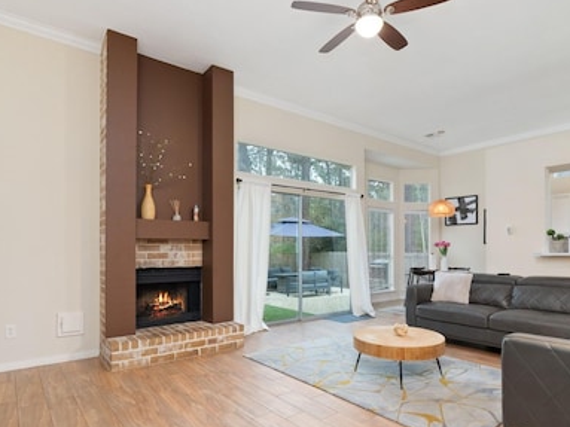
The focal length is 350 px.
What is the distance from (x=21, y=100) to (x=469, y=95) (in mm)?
5337

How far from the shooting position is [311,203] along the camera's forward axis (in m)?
5.77

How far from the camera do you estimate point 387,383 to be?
9.35 feet

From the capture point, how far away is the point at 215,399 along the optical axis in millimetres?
2601

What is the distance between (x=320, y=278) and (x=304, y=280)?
387 millimetres

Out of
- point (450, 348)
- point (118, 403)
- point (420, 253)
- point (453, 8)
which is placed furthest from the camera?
point (420, 253)

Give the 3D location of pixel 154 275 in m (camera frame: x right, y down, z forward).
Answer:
(-1.49, 0.74, 3.97)

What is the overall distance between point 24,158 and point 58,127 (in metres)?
0.46

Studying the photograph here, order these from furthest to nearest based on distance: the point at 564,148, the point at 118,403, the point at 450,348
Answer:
the point at 564,148 > the point at 450,348 > the point at 118,403

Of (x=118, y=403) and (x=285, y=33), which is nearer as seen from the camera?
(x=118, y=403)

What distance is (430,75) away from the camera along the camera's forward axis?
449 cm

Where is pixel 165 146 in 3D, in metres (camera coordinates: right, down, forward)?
(-1.40, -0.75, 4.28)

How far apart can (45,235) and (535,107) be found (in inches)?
260

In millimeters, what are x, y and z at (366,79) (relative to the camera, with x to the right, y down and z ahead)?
(1050, -1660, 4649)

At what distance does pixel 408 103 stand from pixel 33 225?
5.00 metres

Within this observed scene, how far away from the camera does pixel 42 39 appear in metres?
3.73

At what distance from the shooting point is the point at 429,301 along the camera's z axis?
15.0 feet

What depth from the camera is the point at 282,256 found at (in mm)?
5367

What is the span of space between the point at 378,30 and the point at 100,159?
2.98m

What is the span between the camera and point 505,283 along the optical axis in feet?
14.1

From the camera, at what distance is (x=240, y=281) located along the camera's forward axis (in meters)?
4.71

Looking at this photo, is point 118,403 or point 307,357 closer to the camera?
point 118,403
